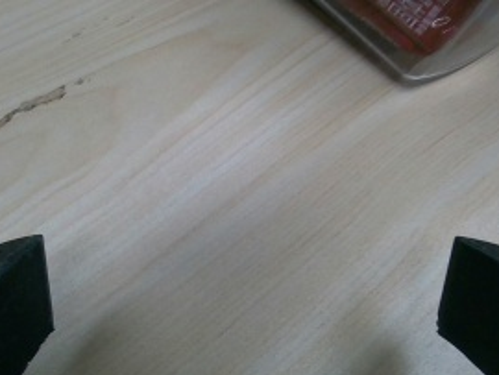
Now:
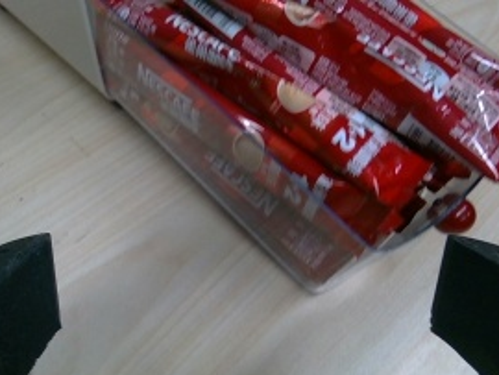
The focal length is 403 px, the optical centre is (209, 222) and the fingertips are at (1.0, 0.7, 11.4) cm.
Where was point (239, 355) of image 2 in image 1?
[316, 143]
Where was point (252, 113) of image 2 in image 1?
out of view
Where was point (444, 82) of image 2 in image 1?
out of view
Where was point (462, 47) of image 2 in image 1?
out of view
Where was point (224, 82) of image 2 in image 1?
out of view
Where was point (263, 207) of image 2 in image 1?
out of view
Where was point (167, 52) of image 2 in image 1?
out of view
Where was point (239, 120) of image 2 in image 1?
out of view
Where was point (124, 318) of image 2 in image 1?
[174, 99]
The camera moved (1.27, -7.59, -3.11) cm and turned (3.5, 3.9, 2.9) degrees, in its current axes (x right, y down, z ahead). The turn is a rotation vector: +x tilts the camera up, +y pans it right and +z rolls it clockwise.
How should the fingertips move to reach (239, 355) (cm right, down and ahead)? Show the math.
In image 1: (316, 143)
Lens distortion: small
With the camera's turn undone = (316, 143) rotated by (-3.5, -3.9, -2.9) degrees = (283, 165)
Disparity in y = 165 - 355 = -190 px
Pixels from centre = 165 - 222 = -57 px
Depth = (focal length · move down - pixels from centre · move ahead) / disparity = (403 · (-7.59) - (-57) · (-3.11)) / (-190) = (-3058.77 - 177.27) / (-190) = -3236.04 / (-190) = 17.0 cm
Right of the camera = (x - centre x) · depth / focal length = (239 - 209) · 17.0 / 403 = 1.3 cm
Down from the camera = (y - centre y) · depth / focal length = (355 - 222) · 17.0 / 403 = 5.6 cm
From the fingertips = (right, down, depth) - fingertips = (1.3, 5.6, 17.0) - (1.0, 0.7, 11.4) = (0.3, 4.9, 5.6) cm
Between the fingers? no
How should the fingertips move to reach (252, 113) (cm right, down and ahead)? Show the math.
In image 1: out of view, so can't triangulate
Depth by eye ≈ 14.7 cm
Right of the camera = (x - centre x) · depth / focal length = (252 - 209) · 14.7 / 403 = 1.6 cm
Down from the camera = (y - centre y) · depth / focal length = (113 - 222) · 14.7 / 403 = -4.0 cm
From the fingertips = (right, down, depth) - fingertips = (1.6, -4.0, 14.7) - (1.0, 0.7, 11.4) = (0.6, -4.7, 3.3) cm
Between the fingers? no
